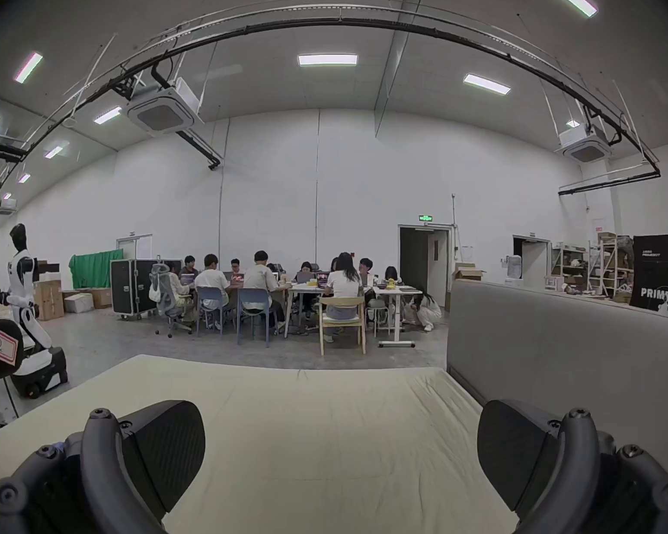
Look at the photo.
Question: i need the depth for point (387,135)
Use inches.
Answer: 237.3 inches

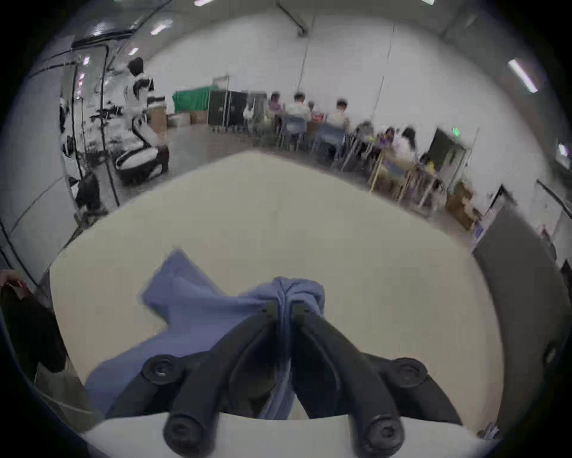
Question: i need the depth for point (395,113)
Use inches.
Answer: 142.3 inches

